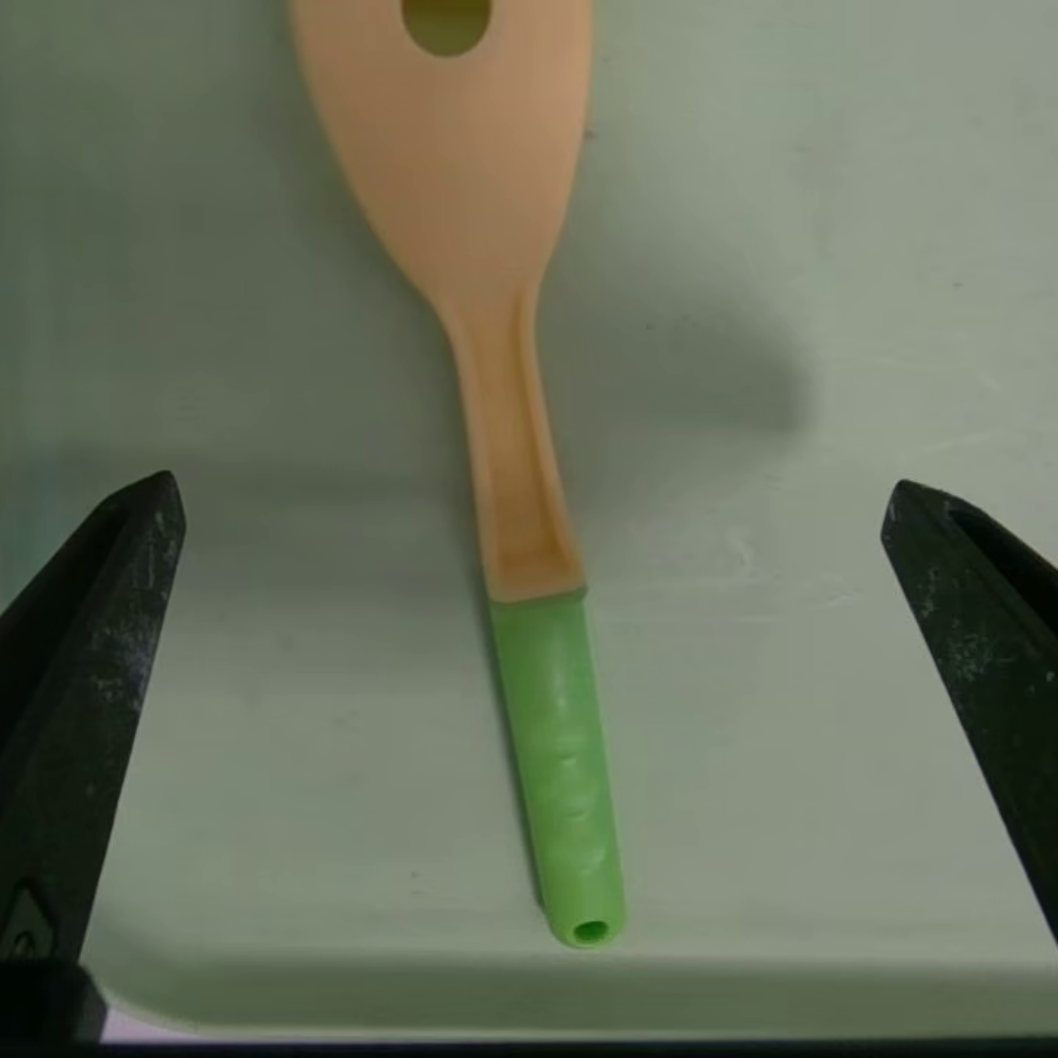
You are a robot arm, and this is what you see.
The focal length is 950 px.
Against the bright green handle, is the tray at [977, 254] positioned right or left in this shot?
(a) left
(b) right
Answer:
b
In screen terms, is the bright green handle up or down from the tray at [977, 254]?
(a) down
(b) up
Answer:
a
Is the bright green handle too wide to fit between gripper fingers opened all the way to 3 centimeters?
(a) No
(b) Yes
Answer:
a
